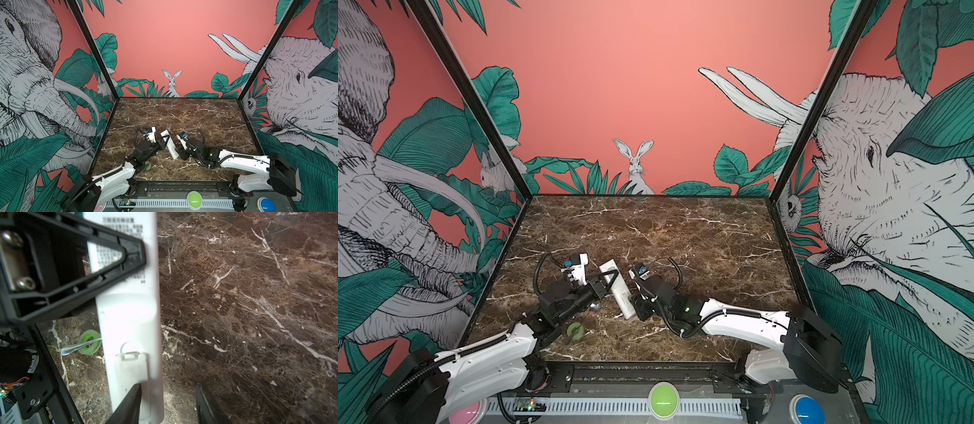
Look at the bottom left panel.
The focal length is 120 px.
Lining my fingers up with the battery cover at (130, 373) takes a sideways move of 3 centimeters left.
